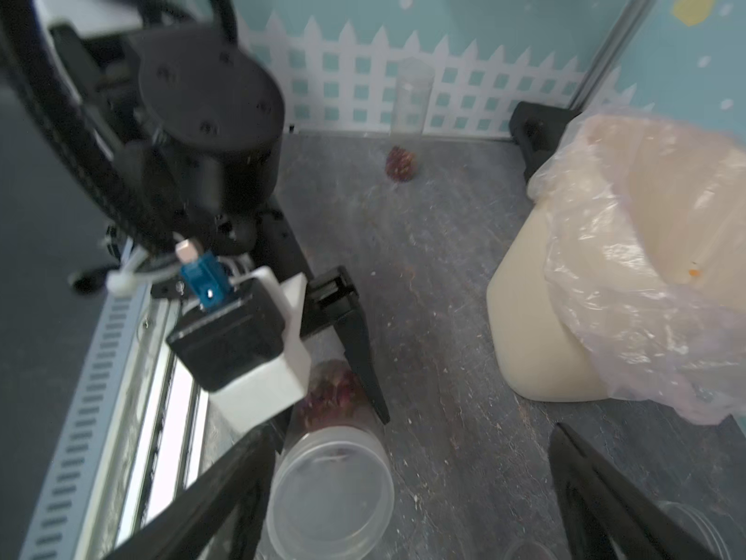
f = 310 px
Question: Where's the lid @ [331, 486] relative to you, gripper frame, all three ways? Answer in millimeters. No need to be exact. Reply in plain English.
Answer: Move the gripper 36 mm left, 51 mm down and 20 mm forward.

